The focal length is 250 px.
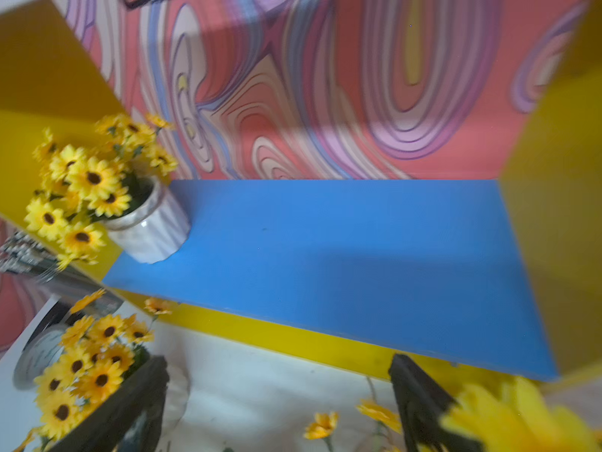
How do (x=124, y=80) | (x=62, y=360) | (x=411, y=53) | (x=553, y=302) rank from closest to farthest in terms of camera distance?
(x=553, y=302) → (x=62, y=360) → (x=411, y=53) → (x=124, y=80)

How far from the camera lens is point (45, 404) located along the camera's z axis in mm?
230

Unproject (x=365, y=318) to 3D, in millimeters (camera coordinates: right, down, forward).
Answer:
(62, 84, 253)

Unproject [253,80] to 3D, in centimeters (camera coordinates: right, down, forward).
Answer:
(-9.4, -26.6, 49.0)

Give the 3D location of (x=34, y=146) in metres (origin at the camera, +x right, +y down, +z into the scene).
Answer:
(-0.299, -0.084, 0.261)

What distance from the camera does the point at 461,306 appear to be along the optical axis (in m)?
0.25

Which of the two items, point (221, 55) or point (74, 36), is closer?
point (74, 36)

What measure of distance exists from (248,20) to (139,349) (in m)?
0.49

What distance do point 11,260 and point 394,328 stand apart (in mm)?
526

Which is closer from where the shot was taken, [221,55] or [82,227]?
[82,227]

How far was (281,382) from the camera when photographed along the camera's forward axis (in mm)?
359

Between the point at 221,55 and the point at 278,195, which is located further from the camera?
the point at 221,55

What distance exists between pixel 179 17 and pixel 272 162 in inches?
12.21

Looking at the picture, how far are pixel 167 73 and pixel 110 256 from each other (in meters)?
0.38

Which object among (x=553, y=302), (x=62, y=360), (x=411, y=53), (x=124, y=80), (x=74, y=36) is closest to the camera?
(x=553, y=302)

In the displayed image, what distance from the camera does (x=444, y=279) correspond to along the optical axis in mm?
266

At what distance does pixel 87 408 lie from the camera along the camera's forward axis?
234mm

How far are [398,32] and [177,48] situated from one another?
1.306 ft

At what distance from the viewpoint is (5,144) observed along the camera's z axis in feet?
0.78

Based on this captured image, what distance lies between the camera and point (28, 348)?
0.41 metres

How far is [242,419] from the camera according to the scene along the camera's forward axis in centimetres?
34.0

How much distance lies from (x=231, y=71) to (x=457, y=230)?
1.516ft

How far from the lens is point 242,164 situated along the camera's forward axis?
25.38 inches
